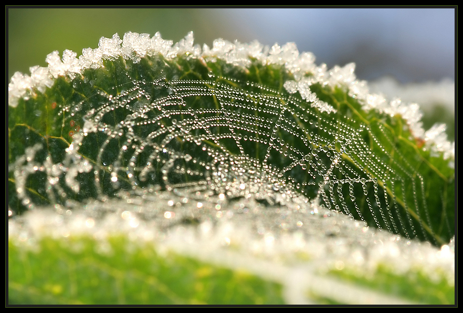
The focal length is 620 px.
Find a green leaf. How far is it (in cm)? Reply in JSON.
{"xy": [216, 150], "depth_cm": 9.4}
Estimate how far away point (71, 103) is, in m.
0.086
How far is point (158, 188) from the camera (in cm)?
9.0
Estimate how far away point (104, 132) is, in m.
0.089
